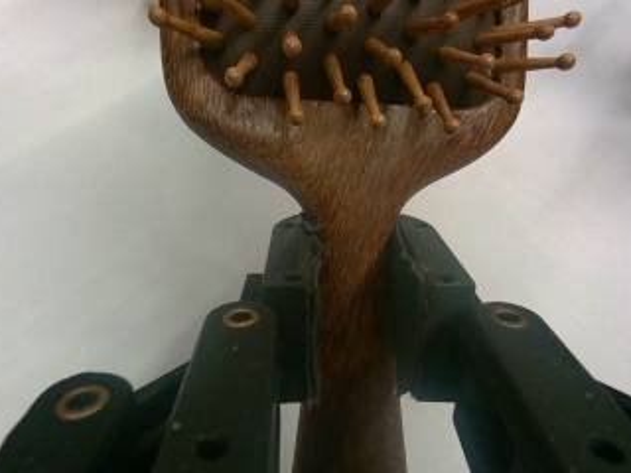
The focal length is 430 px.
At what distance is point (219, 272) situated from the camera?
18.1cm

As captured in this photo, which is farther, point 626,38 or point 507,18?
point 626,38

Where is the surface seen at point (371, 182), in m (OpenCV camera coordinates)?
(0.011, -0.011, 0.088)

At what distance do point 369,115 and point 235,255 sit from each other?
0.378 ft

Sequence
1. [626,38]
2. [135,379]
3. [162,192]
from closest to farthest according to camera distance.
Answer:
[135,379], [162,192], [626,38]

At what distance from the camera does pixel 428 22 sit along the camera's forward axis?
82 mm

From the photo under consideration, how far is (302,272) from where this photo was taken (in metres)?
0.077

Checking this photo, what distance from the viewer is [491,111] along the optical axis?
3.44 inches

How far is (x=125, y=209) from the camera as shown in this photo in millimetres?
193

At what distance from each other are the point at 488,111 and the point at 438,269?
3.5 cm

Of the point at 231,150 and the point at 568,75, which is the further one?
the point at 568,75

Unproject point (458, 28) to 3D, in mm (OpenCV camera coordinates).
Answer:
(29, -42, 86)

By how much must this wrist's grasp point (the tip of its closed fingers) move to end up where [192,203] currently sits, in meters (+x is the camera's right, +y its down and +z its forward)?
(-0.065, -0.023, 0.085)

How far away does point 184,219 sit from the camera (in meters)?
0.193

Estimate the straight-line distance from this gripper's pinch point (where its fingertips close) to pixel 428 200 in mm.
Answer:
114

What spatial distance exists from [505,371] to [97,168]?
0.202 meters

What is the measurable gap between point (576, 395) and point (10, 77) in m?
0.289

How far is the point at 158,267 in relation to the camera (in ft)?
0.587

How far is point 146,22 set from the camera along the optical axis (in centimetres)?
27.0

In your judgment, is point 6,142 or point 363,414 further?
point 6,142

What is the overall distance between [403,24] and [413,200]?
5.25 inches

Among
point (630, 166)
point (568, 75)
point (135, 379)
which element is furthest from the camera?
point (568, 75)

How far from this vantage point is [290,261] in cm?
8.1

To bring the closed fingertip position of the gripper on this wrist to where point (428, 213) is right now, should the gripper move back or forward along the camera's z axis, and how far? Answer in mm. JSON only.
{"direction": "forward", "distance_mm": 95}

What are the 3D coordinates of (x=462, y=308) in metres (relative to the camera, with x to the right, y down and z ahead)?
(0.026, 0.013, 0.075)

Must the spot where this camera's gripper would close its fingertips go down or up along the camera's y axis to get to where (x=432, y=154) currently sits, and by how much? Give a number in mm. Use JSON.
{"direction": "up", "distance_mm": 24}
